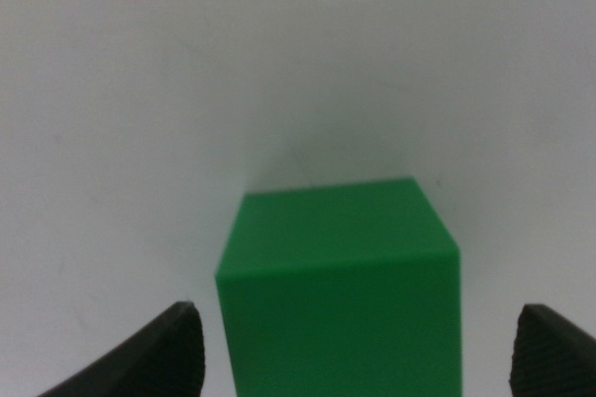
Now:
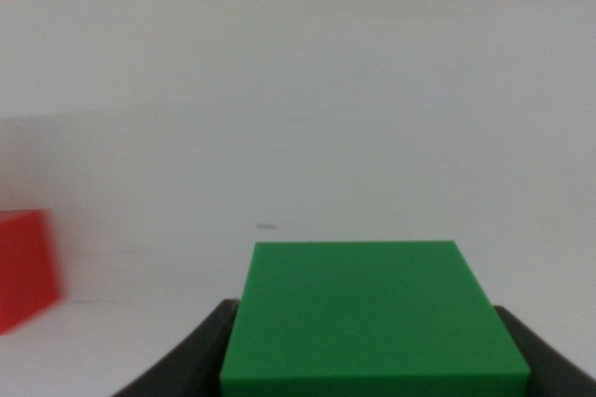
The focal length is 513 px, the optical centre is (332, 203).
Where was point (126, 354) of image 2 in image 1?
out of view
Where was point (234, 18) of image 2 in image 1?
out of view
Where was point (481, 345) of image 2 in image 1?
on the gripper
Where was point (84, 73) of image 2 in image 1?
out of view
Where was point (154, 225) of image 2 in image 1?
out of view
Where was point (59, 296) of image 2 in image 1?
out of view
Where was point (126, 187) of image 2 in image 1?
out of view
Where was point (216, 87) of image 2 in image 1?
out of view
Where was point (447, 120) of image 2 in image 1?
out of view
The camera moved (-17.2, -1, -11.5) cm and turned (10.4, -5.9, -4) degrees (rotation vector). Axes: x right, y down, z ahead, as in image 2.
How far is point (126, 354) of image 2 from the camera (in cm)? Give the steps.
Match in image 1: out of view, so can't triangulate
Depth ≈ 29.1 cm
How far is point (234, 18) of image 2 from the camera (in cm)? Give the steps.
Match in image 1: out of view, so can't triangulate
Depth ≈ 26.0 cm
